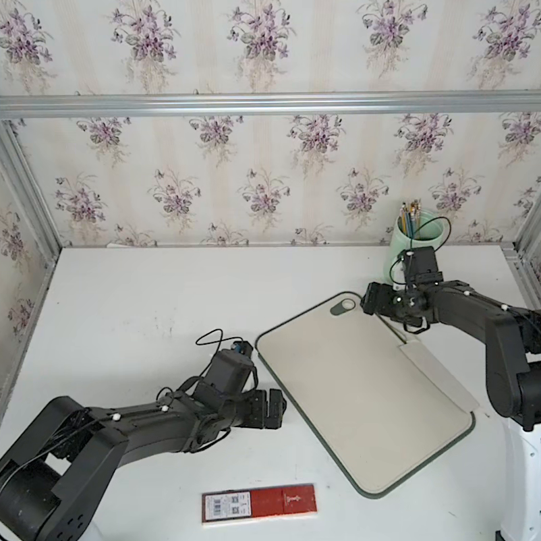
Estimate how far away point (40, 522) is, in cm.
44.3
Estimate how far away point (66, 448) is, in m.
0.516
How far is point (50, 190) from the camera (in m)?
1.147
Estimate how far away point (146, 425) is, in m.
0.561
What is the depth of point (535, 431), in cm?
60.6
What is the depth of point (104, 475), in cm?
46.7
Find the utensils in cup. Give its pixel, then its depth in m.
(410, 214), 1.049 m
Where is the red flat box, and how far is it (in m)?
(246, 503), 0.824 m
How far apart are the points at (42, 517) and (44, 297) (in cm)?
78.1
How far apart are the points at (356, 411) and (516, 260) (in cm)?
63.2
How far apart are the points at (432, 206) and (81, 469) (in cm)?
99.6
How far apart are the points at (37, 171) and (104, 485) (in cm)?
87.5
